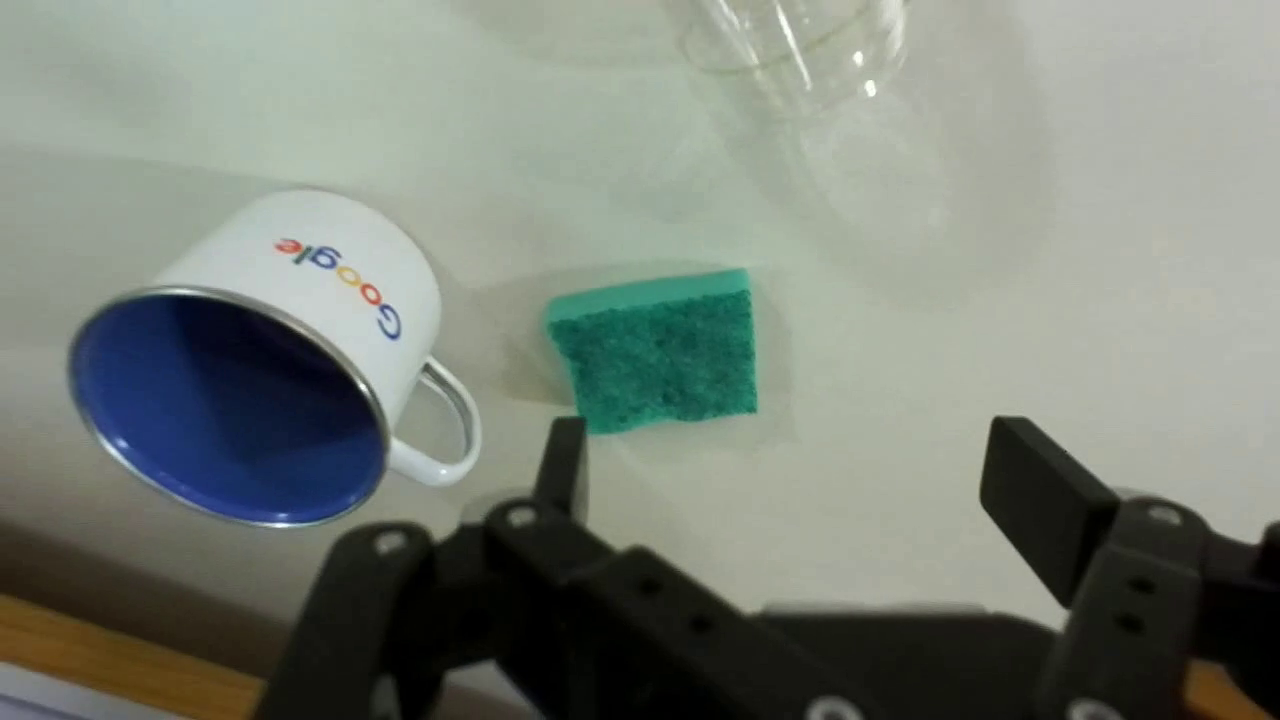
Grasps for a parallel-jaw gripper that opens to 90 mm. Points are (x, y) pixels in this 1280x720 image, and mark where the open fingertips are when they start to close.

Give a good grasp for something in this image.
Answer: [[638, 261], [678, 429]]

